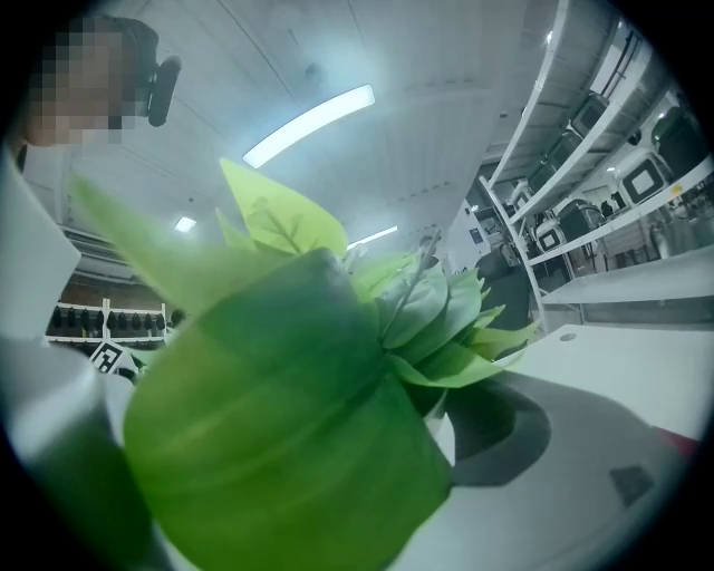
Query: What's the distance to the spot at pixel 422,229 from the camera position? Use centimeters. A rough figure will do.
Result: 443 centimeters
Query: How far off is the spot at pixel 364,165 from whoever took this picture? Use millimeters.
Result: 1964 millimeters
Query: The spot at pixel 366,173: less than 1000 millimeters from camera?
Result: no
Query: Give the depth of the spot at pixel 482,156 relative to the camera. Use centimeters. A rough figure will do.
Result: 183 centimeters
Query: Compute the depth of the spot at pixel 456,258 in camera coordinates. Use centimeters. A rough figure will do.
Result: 418 centimeters
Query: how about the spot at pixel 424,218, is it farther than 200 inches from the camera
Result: no
